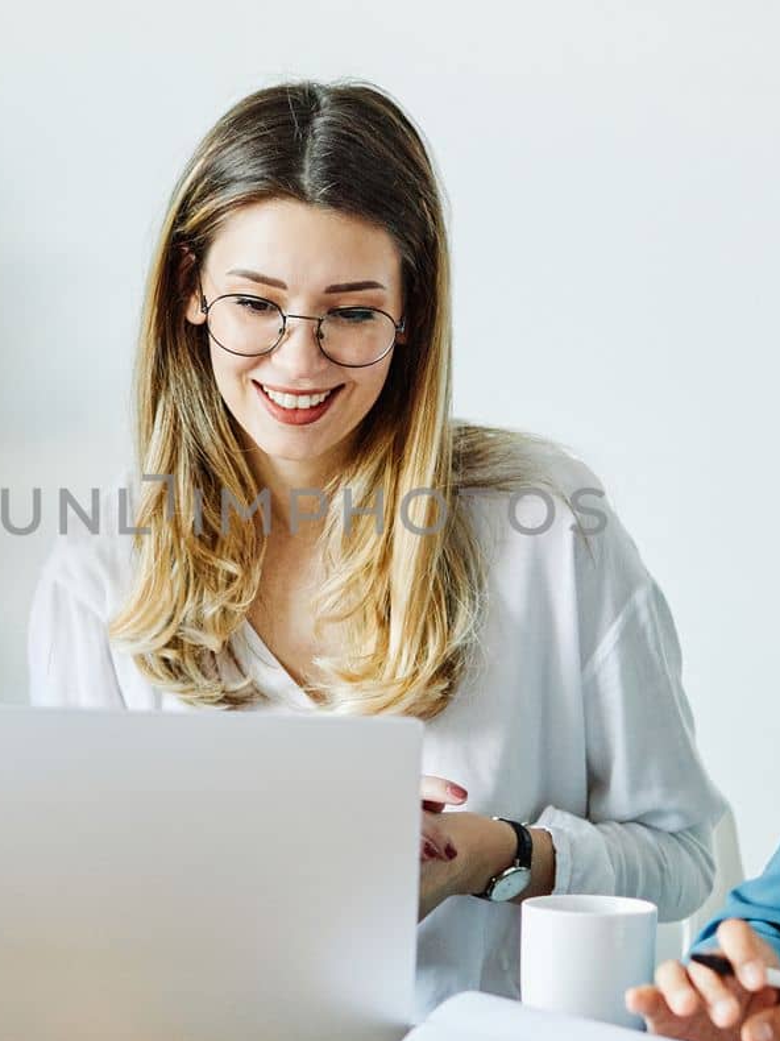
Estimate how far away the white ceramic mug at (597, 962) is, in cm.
131.8
